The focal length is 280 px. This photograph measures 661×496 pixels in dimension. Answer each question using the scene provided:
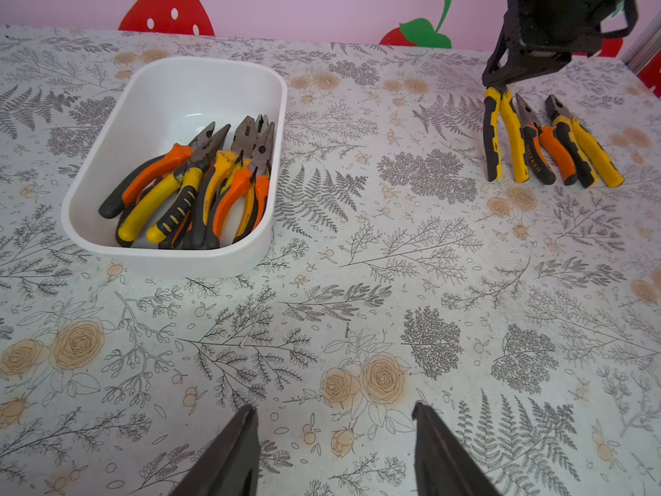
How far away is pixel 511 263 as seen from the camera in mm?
278

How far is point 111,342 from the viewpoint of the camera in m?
0.235

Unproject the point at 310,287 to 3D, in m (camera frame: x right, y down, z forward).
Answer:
(-0.018, 0.035, 0.260)

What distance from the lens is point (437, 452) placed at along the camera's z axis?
0.223ft

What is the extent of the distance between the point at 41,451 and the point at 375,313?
0.260 metres

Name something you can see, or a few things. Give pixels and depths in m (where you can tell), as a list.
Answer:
- pliers (197, 188): 0.273 m
- bench (386, 275): 0.268 m
- storage box (171, 261)

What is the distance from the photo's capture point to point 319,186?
12.47 inches

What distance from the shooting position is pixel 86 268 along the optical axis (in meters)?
0.266

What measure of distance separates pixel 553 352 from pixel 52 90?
0.644 m

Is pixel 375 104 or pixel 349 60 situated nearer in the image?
pixel 375 104

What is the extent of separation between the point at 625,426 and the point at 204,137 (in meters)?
0.472

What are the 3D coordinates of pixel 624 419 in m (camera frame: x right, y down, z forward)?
(0.247, 0.134, 0.215)

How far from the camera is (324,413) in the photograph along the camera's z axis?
0.698 ft

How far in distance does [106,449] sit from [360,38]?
23.96 inches

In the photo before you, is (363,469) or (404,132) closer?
(363,469)

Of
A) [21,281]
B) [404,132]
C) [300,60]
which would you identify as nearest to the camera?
[21,281]

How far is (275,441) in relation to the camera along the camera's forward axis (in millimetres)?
204

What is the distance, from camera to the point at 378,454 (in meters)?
0.201
